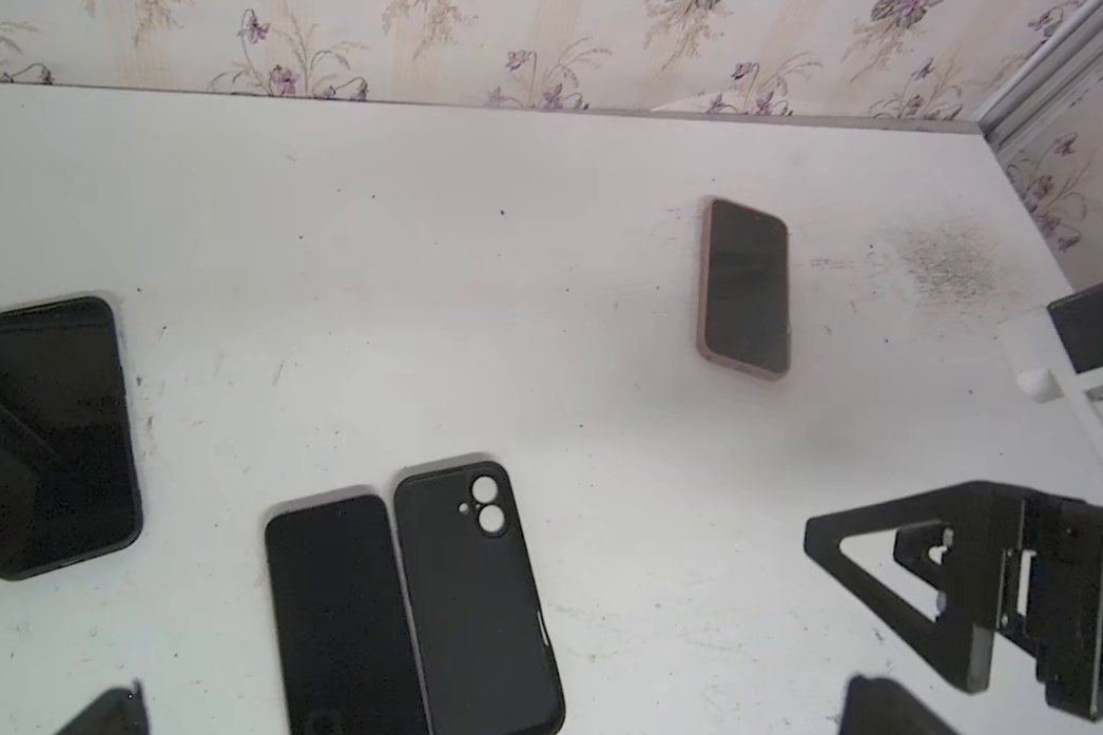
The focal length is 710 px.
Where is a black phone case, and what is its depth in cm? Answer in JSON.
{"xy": [469, 584], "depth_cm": 42.2}
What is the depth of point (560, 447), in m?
0.483
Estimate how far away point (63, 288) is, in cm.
45.6
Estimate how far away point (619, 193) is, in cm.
60.6
